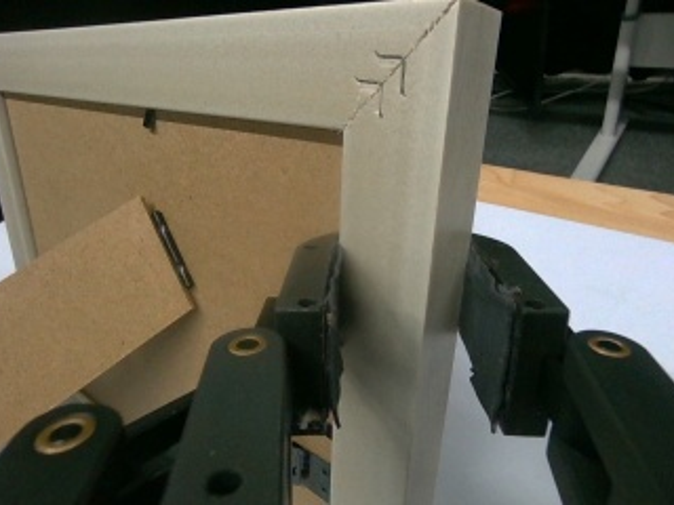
Input: What's nearer the camera in this picture, the stand seen at (36, 316) or the spot at (365, 209)?
Output: spot at (365, 209)
Input: The stand seen at (36, 316) to the spot at (365, 209), how far? Use millimeters. No need to be exact. Leave out the unit.
Output: 150
Input: Need depth of the spot at (668, 114) from the camera. Use millimeters. No need to be exact. Leave out the unit.
Output: 1535
Input: The spot at (342, 114) or the spot at (57, 348), which one's closer?
Output: spot at (342, 114)
